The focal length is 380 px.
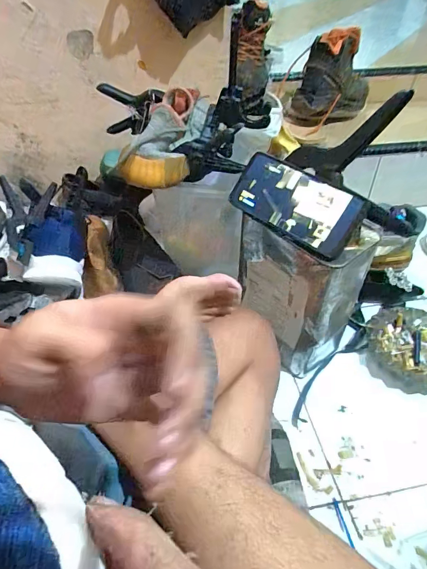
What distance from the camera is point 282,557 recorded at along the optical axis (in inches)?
10.40

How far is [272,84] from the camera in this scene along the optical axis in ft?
3.29

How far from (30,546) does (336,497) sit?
45.3 centimetres

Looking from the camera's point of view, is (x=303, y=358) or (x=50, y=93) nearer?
(x=303, y=358)

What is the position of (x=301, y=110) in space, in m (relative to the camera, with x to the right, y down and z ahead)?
(0.200, -0.398, 0.865)

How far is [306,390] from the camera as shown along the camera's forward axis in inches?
22.65

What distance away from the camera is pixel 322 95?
837 mm

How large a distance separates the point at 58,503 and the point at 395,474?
50.1cm

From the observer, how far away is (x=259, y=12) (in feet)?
2.95

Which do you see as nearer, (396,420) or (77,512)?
(77,512)

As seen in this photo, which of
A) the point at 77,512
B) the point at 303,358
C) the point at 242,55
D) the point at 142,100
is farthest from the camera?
the point at 242,55

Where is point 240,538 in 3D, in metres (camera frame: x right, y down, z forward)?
(0.020, 0.184, 0.275)

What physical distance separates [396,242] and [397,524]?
0.44 metres

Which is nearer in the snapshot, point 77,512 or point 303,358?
point 77,512

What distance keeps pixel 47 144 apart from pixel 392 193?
2.649 feet

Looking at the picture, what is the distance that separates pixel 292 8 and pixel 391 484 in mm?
2379

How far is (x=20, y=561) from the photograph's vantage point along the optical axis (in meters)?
0.11

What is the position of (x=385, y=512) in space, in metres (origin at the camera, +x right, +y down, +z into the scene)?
(0.207, 0.275, 0.458)

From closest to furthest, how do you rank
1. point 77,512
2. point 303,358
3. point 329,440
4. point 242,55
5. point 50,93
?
1. point 77,512
2. point 329,440
3. point 303,358
4. point 50,93
5. point 242,55

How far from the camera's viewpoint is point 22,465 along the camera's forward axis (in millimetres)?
122

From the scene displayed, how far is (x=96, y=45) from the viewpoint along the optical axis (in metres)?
0.72

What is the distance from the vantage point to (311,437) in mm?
527

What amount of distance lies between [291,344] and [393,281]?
0.26 meters
